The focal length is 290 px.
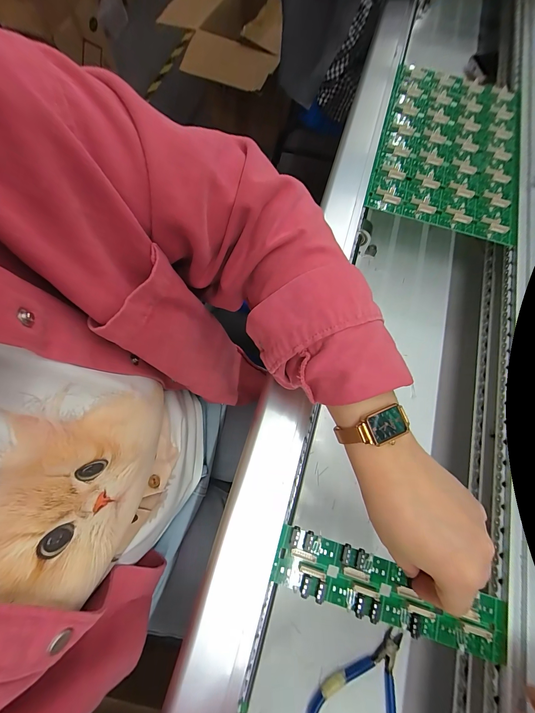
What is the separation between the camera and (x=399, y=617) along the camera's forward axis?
22.3cm

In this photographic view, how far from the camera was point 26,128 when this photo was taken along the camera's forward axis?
0.12 meters

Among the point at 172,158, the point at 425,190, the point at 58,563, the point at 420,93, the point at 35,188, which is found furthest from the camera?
the point at 420,93

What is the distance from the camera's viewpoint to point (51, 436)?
0.16 metres

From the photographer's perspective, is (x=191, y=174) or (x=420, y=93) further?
(x=420, y=93)

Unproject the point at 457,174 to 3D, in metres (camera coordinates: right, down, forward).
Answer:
(0.248, -0.237, 0.377)

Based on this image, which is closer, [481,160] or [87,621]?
[87,621]

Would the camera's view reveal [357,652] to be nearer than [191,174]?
No

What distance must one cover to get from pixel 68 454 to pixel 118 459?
3.5 centimetres

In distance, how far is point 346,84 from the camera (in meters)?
0.75

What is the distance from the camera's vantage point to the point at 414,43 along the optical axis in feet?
2.31

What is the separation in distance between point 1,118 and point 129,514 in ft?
0.76

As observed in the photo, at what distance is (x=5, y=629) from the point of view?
0.14 m

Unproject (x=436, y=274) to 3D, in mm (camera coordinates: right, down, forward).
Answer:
(267, -129, 456)

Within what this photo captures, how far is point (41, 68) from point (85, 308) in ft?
0.34

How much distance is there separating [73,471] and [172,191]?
0.561 ft

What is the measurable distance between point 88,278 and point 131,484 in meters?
0.14

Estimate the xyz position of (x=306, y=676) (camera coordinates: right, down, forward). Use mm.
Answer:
(40, 322, 291)

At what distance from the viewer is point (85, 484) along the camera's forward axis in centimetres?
18.4

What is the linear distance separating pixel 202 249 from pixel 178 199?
32 millimetres

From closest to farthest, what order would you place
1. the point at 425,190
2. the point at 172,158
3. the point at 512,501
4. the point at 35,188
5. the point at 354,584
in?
the point at 35,188
the point at 172,158
the point at 354,584
the point at 512,501
the point at 425,190

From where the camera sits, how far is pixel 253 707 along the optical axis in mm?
283

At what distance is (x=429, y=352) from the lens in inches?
16.85
